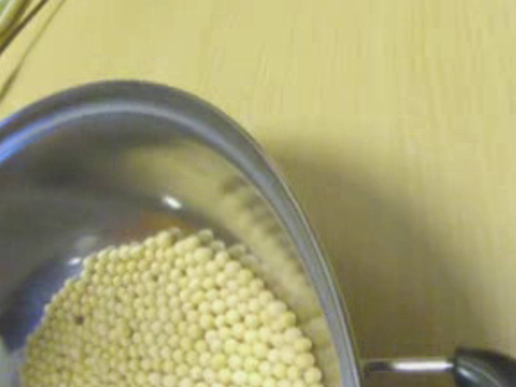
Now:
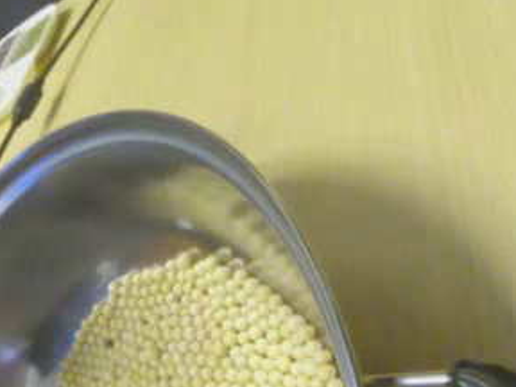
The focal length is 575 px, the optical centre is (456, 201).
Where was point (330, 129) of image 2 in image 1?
[284, 136]
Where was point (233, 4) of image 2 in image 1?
out of view
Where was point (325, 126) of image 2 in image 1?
[279, 132]
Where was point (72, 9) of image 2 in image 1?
out of view
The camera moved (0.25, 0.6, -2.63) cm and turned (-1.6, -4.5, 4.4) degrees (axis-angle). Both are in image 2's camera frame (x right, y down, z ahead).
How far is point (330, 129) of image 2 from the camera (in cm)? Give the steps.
Same point in image 1: (284, 136)
Lens distortion: too large to triangulate
Depth by eye: about 28.5 cm
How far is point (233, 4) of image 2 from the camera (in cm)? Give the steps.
Same point in image 1: out of view, so can't triangulate
Depth by eye: about 37.3 cm
